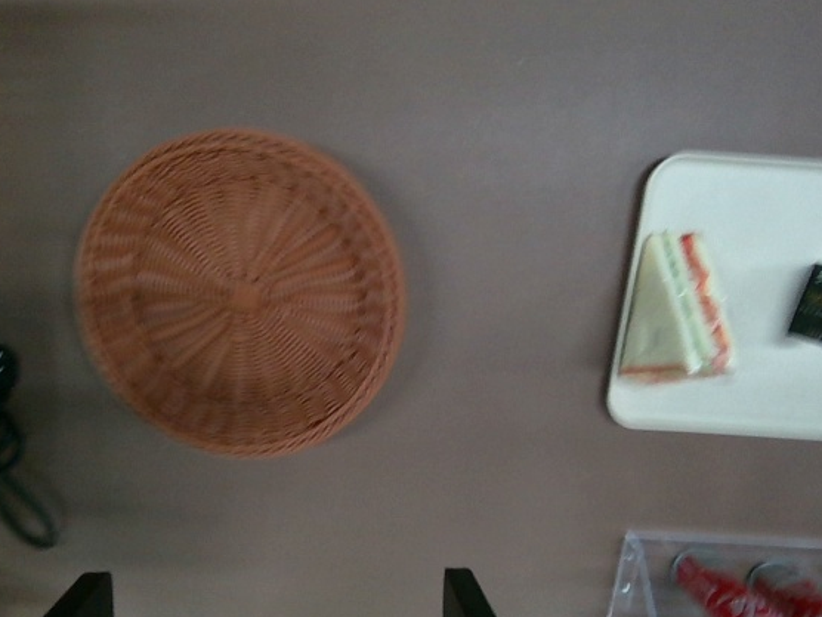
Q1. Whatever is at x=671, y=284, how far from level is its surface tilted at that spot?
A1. About 13 degrees.

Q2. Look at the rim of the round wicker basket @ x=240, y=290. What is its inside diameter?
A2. About 27.6 cm.

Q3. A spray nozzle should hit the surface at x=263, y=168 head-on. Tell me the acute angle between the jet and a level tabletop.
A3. About 37 degrees.

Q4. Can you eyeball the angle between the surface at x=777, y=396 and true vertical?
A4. About 90 degrees.

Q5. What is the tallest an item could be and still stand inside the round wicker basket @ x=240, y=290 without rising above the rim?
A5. About 4.5 cm.

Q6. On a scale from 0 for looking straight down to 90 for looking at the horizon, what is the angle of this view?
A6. About 11 degrees.

